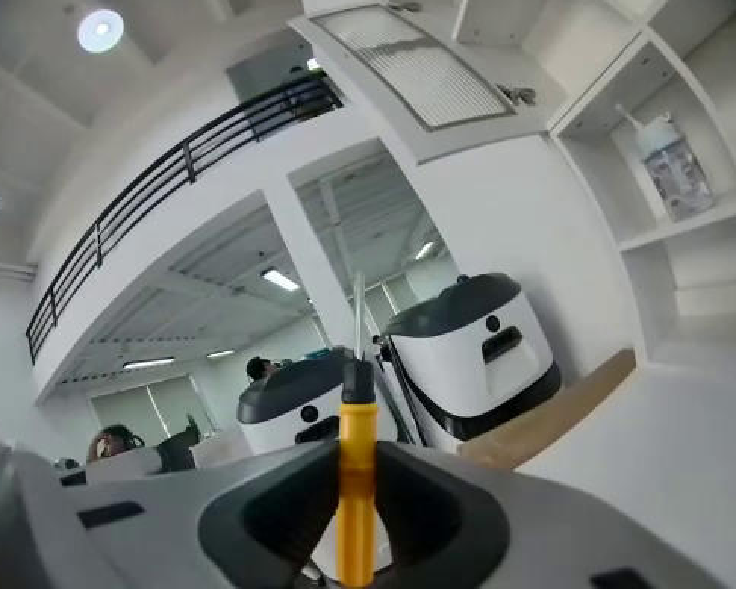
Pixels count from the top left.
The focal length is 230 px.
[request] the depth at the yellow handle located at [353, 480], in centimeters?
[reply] Somewhere near 8.6 cm.
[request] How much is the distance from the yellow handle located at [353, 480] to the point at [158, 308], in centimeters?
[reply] approx 365.9 cm
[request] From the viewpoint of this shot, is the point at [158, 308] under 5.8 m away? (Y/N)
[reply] Y
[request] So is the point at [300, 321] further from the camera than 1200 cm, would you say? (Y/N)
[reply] N
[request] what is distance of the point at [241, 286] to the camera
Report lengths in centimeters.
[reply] The point at [241, 286] sits about 325.9 cm away.
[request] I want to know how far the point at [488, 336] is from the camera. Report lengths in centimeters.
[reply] Its depth is about 67.8 cm.
